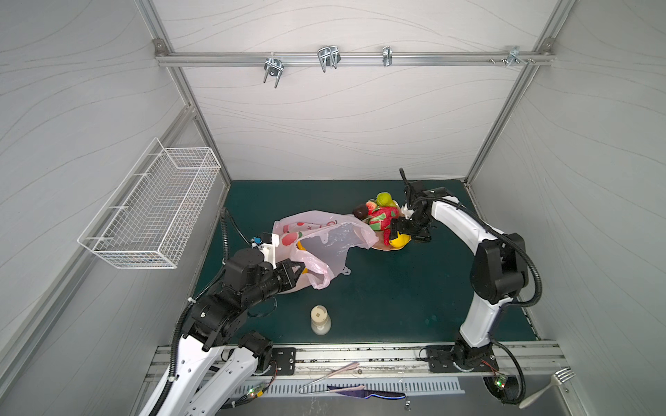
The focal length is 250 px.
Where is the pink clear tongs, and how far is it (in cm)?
(342, 369), 73.3 cm
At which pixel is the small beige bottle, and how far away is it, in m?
(321, 323), 0.737 m
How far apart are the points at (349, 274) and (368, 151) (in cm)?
58.8
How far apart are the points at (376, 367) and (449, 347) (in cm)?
23.2
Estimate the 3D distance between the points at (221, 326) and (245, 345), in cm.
26.4
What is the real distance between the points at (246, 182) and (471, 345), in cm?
111.2
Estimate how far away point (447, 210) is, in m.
0.631
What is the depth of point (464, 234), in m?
0.577
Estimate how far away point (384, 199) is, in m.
1.034
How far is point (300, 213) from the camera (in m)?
0.962
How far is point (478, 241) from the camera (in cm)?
52.8
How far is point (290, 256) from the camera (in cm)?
66.8
